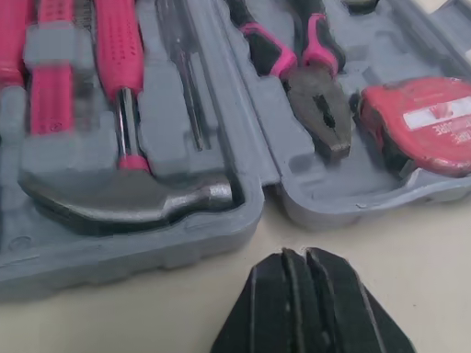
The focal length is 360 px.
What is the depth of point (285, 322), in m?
0.065
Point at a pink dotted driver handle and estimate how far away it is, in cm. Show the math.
Pixel: (120, 59)
Edge pixels: (96, 51), (141, 49)
Span in pixels = √((141 − 96)² + (51 − 49)²) = 45 px
Physical span ≈ 2.2 cm
Depth = focal length × physical span / span in pixels = 360 × 2.2 / 45 = 17.6 cm
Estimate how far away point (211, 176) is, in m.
0.155
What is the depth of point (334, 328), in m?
0.063
